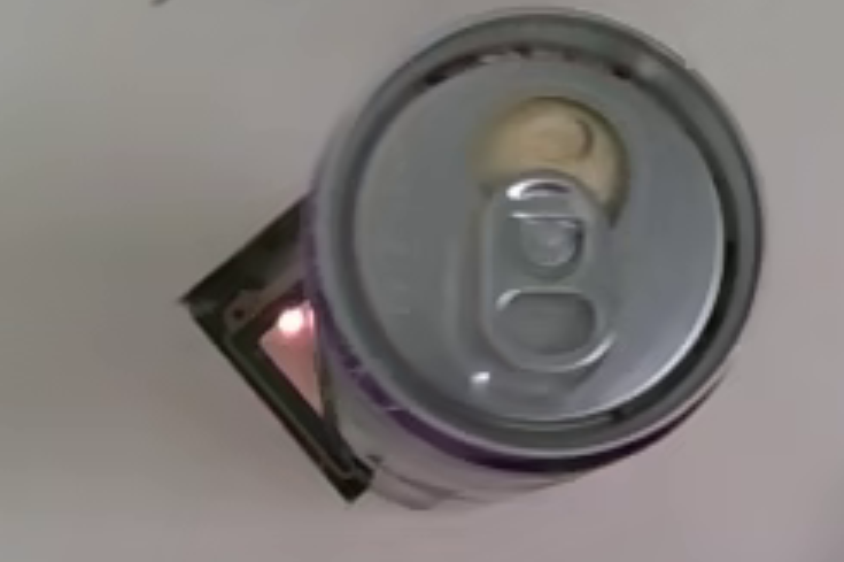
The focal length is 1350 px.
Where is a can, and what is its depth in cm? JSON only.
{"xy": [539, 205], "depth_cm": 16.1}
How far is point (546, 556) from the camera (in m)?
0.310
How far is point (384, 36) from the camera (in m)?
0.317
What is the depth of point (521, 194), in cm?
16.1
